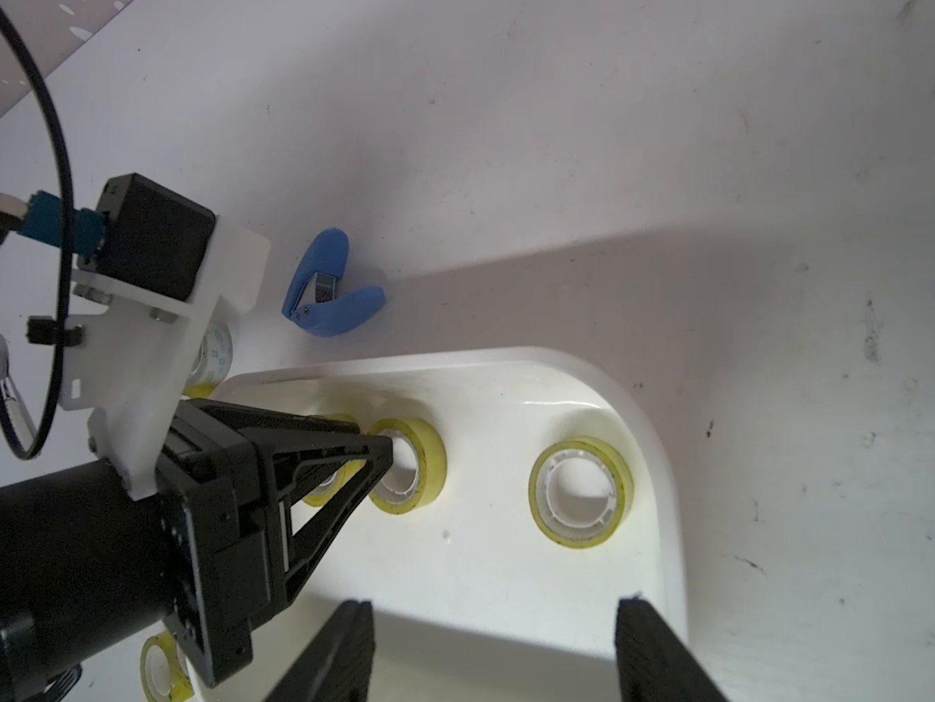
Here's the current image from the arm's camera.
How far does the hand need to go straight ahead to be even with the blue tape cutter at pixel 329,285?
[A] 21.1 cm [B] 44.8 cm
A
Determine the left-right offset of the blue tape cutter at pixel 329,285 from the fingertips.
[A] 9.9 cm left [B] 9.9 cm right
A
